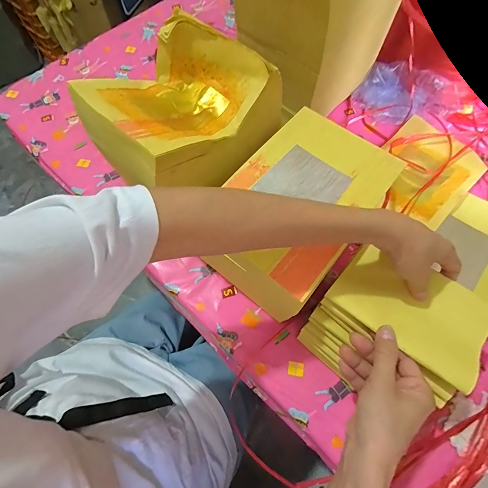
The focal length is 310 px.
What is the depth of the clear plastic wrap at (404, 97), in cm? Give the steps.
Edges: (351, 95), (458, 90)
True size ≈ 20.3 cm
Apparent size = √((458 − 351)² + (95 − 90)²) = 107 px
Distance from the camera = focal length × true size / apparent size = 310 × 20.3 / 107 = 58.8 cm
